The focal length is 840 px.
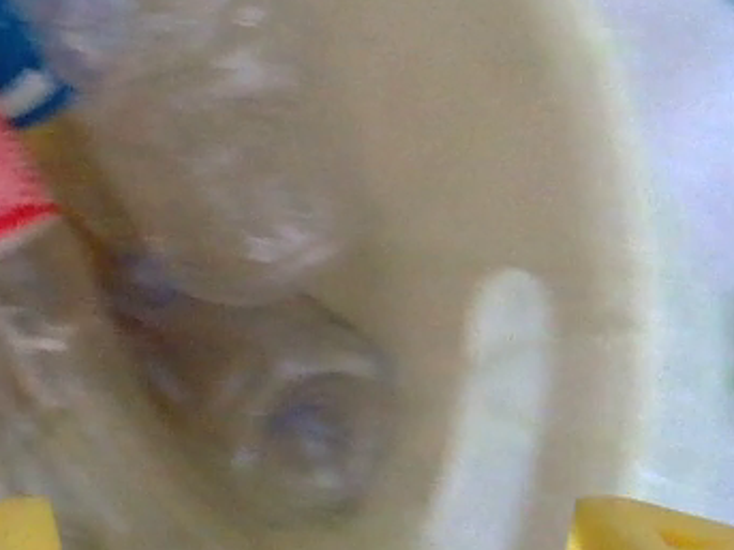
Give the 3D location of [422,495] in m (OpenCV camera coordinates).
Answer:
(0.013, 0.052, 0.204)

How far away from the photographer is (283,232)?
0.753 ft

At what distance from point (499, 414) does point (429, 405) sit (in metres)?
0.030

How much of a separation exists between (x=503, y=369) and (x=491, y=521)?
3.2 centimetres

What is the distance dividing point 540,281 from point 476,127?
3.9 centimetres

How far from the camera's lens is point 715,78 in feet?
2.043

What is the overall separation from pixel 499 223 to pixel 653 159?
1.405 ft

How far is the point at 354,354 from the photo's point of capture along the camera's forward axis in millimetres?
228

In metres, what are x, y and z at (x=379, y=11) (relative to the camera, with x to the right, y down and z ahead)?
(0.003, -0.065, 0.205)

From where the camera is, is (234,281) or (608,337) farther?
(234,281)

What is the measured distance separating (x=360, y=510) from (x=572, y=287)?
0.278 ft

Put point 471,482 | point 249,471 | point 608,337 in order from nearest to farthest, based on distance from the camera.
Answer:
point 608,337
point 471,482
point 249,471

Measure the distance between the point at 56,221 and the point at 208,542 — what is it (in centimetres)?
8.1

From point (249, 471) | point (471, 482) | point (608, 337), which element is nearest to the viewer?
point (608, 337)

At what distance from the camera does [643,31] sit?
1.958 ft

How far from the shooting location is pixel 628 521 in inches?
3.33

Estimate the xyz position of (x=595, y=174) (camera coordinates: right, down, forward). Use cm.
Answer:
(4.6, -2.0, 17.1)

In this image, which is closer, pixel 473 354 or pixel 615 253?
pixel 615 253

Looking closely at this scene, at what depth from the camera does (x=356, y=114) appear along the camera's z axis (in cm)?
22.5

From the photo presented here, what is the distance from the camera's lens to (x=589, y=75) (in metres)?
0.169

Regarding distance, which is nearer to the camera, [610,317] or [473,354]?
[610,317]

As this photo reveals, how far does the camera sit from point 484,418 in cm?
19.3

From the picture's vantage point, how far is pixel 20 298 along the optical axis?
17.2 cm
